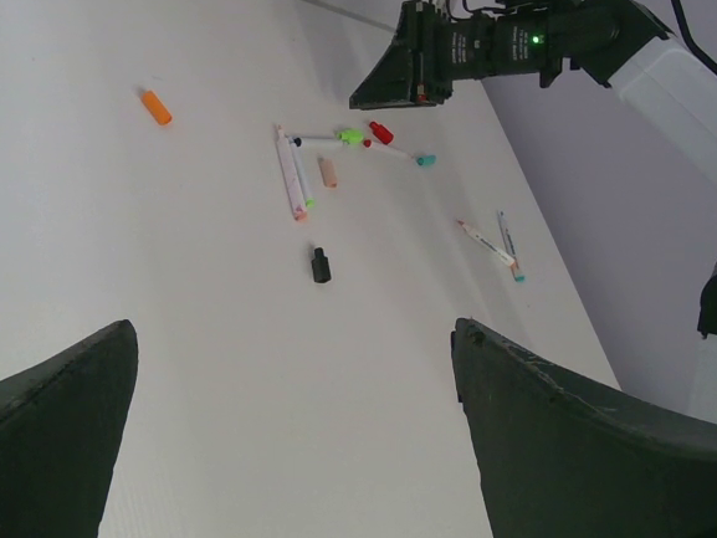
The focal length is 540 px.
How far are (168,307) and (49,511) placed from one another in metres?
0.315

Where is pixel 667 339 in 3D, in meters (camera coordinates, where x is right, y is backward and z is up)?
(0.466, -0.863, -0.107)

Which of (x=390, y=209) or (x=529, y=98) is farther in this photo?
(x=529, y=98)

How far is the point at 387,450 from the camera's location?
48.8cm

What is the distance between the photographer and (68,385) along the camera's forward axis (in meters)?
0.099

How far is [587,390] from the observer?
9.7cm

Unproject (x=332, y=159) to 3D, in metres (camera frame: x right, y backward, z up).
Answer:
(-0.031, -0.597, 0.123)

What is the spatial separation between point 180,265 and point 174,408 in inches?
4.43

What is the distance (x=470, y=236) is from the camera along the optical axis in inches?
28.80

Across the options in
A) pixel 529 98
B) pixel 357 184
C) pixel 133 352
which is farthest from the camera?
pixel 529 98

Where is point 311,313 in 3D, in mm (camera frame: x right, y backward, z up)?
(-45, -488, -41)

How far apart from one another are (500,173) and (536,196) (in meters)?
0.142

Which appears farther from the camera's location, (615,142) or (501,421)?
(615,142)

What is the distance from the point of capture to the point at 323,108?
624 millimetres

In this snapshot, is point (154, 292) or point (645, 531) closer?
point (645, 531)

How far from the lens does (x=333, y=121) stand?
2.059 feet

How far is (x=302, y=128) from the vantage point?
58.4 cm

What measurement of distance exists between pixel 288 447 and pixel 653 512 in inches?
14.84

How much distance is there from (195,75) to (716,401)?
55.4cm

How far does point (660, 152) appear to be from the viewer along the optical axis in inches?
33.44

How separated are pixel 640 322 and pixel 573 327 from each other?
0.447ft

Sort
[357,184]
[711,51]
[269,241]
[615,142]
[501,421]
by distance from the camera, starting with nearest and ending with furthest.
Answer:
[501,421]
[269,241]
[357,184]
[711,51]
[615,142]

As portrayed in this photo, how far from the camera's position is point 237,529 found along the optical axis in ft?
1.195
